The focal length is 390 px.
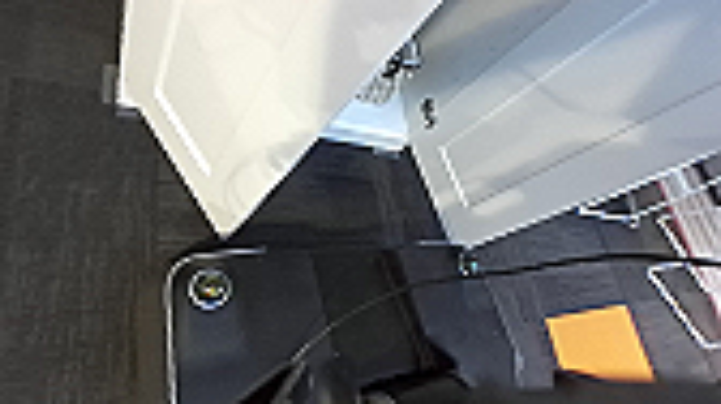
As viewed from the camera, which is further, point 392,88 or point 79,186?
point 392,88

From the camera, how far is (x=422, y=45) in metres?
1.15

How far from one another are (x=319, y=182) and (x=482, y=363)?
609 mm

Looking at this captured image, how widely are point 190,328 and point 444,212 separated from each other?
820mm

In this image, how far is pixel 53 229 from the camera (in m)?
0.69

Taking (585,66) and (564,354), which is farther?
(564,354)

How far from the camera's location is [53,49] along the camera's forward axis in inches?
31.95

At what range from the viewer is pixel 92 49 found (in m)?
0.86

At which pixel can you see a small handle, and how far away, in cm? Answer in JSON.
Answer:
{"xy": [427, 109], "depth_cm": 116.2}

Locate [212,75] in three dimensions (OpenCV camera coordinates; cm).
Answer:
(-21.3, -20.6, 57.6)

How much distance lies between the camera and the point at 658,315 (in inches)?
68.67

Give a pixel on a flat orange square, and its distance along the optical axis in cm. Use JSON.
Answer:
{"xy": [602, 341], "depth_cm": 144.2}

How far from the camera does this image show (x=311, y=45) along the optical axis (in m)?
0.42

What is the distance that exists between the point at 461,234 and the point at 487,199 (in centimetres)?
13.6

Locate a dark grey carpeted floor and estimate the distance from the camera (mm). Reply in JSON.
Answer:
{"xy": [66, 217], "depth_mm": 711}

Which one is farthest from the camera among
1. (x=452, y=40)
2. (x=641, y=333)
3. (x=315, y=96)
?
(x=641, y=333)

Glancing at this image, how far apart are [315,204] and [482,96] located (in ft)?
1.70

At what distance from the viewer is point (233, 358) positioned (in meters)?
0.51

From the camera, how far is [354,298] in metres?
0.71

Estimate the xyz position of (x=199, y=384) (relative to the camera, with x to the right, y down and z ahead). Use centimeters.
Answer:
(-19.4, 21.3, 47.8)
